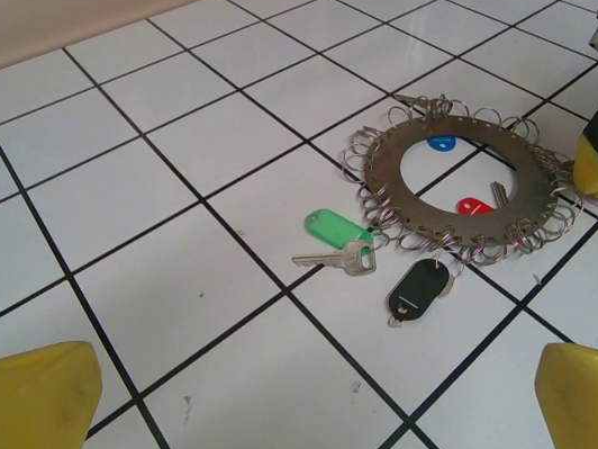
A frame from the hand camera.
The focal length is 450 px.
Quick check: is the black tag less than 1 centimetre wide? No.
If the green-tagged key were picked up and set down at the black tag, which way would it have moved across the image: left or right? right
